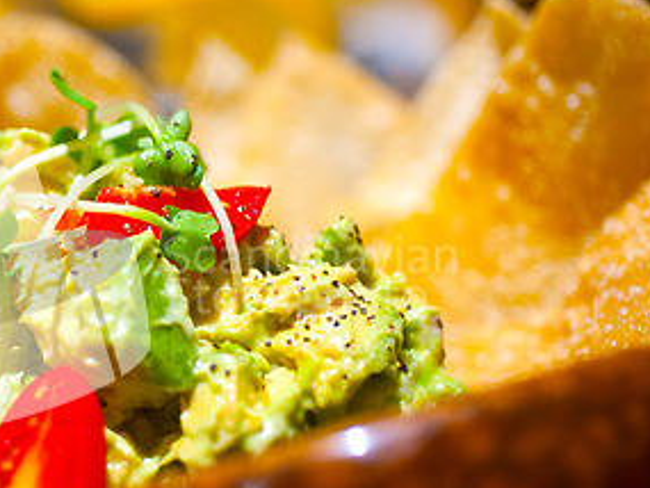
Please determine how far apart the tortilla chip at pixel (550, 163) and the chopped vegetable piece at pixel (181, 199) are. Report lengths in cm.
7.5 cm
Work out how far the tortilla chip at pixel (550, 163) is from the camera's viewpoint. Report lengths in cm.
24.9 cm
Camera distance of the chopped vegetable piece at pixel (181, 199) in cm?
21.6 cm
